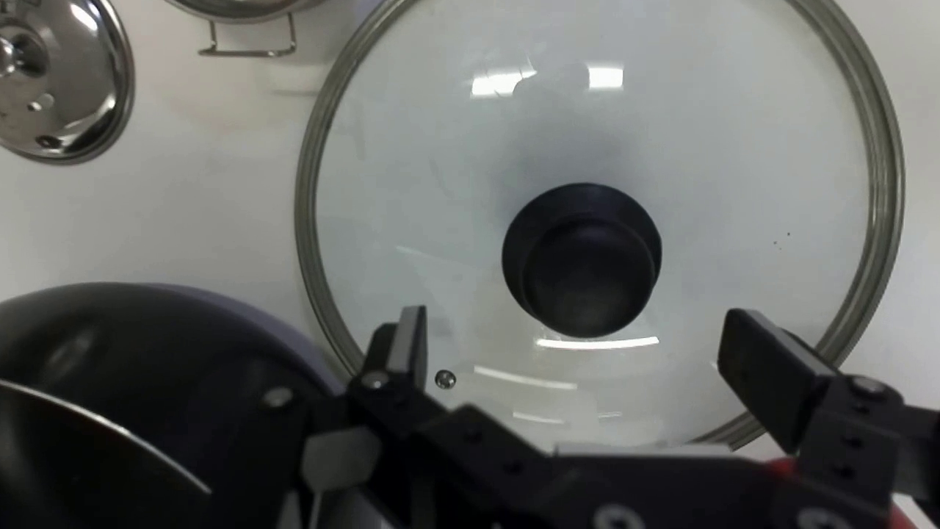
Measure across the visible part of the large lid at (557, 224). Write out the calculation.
Physical size ≈ 26.8 cm
Edge pixels: (297, 224), (899, 224)
Apparent size = 899 − 297 = 602 px
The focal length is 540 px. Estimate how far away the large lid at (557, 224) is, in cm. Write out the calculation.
Distance = focal length × physical size ÷ apparent size = 540 × 26.8 ÷ 602 = 24.0 cm
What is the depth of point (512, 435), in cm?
9.2
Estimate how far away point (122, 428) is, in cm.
17.3
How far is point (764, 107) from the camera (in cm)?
22.4
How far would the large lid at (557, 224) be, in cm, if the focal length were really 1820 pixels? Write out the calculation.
Distance = focal length × physical size ÷ apparent size = 1820 × 26.8 ÷ 602 = 81.0 cm
